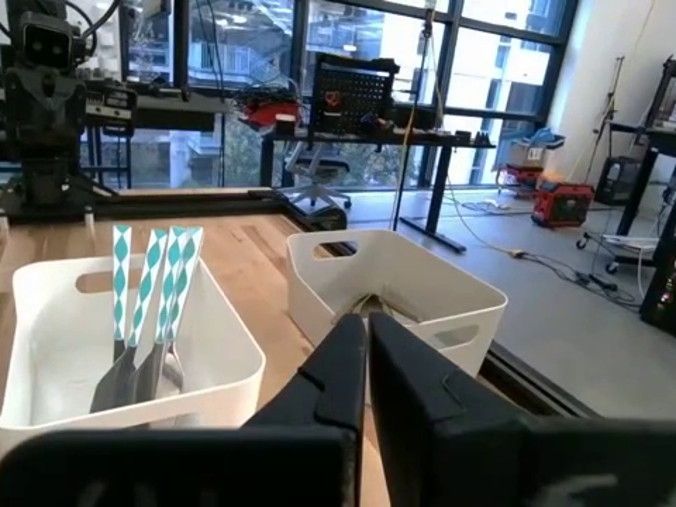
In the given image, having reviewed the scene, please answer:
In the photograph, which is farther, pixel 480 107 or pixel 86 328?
pixel 480 107

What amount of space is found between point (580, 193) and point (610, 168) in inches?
48.34

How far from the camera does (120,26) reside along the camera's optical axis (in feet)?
8.972

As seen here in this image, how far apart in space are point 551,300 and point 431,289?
2.523m

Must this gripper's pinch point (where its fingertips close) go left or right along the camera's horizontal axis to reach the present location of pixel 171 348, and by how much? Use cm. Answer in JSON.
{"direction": "left", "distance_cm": 12.5}

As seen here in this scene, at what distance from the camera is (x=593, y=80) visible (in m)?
4.838

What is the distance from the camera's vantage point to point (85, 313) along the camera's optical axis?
350 mm

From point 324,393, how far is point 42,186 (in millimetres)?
708

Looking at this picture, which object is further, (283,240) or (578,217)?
(578,217)

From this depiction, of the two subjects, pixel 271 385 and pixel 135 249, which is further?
pixel 135 249

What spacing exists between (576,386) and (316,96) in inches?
70.41

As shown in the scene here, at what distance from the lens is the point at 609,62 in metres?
4.794

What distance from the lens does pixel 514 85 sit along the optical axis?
15.755 ft

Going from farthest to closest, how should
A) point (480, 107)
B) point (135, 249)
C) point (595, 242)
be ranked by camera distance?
point (480, 107)
point (595, 242)
point (135, 249)

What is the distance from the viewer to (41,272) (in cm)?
33.0

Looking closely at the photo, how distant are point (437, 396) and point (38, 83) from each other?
53.7cm

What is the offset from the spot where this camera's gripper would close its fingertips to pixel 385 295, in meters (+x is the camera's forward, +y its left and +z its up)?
(0.415, -0.047, -0.029)

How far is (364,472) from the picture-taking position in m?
0.302

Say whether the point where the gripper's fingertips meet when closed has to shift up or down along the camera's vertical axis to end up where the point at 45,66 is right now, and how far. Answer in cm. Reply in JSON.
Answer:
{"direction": "up", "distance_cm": 21.9}

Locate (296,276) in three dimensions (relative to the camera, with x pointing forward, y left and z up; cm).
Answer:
(43.7, 4.0, -2.2)

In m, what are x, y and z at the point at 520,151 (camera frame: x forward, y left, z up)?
(4.934, -1.946, 1.090)

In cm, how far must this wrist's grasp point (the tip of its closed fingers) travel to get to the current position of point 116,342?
26.4

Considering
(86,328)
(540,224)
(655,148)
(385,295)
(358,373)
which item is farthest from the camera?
(540,224)

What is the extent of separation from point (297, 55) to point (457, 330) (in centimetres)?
365.7

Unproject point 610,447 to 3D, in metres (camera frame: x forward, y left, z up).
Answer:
(0.035, -0.021, -0.015)

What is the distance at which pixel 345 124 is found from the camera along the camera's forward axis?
245.4 cm

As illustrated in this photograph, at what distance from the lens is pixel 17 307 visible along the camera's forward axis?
11.97 inches
